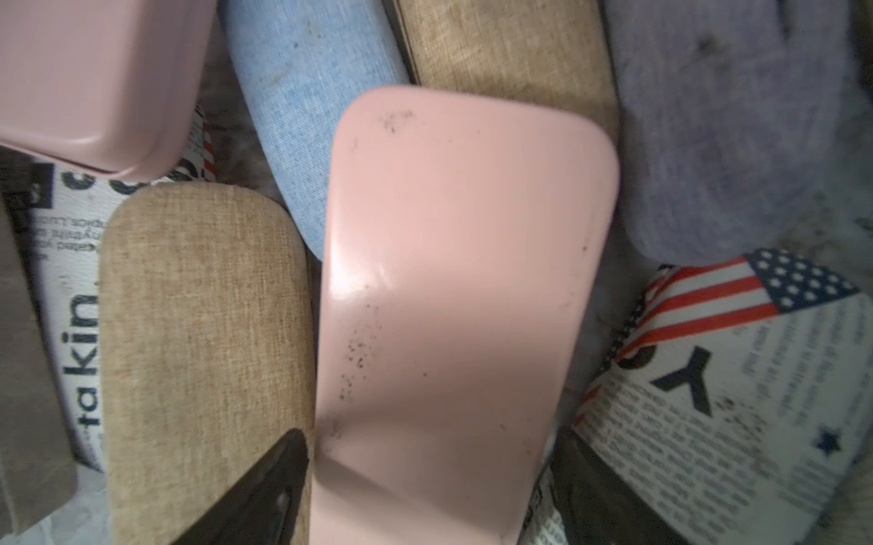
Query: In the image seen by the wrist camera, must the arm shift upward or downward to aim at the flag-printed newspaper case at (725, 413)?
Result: up
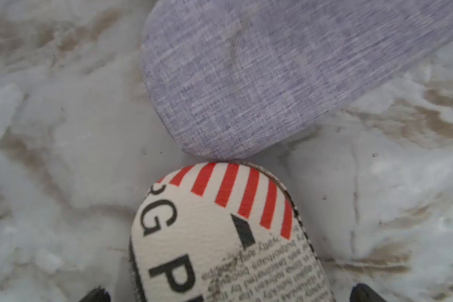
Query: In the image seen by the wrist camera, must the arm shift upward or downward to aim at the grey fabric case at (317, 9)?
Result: up
